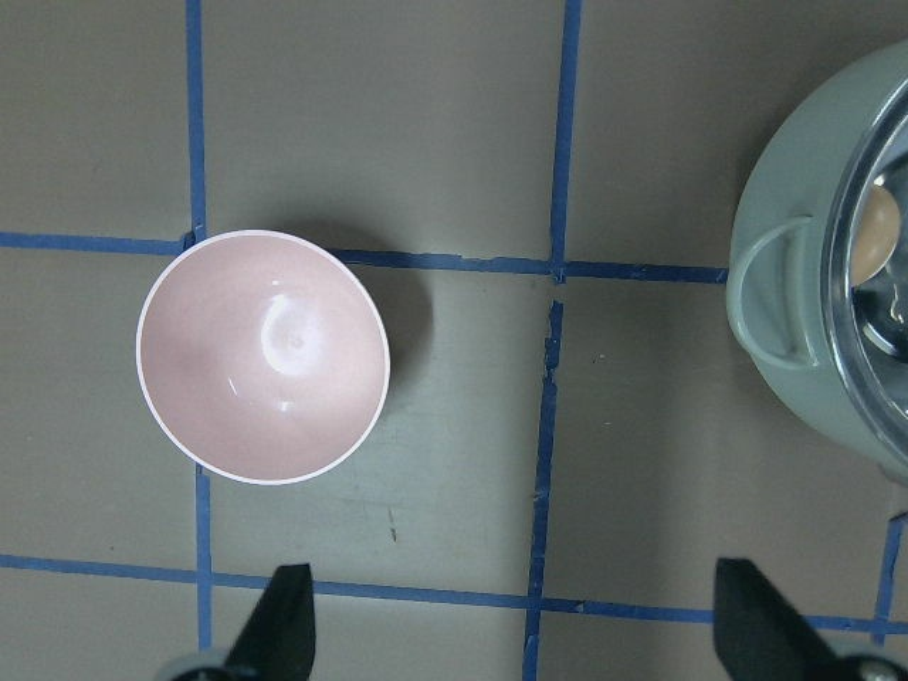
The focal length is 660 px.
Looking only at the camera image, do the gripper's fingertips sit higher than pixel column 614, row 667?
Yes.

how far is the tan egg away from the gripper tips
About 304 millimetres.

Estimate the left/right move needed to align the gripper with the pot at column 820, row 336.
Right 152 millimetres.

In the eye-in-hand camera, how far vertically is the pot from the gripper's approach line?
Up 44 millimetres.

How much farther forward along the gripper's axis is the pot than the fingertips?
About 147 millimetres.

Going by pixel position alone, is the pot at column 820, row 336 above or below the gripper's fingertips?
Above.

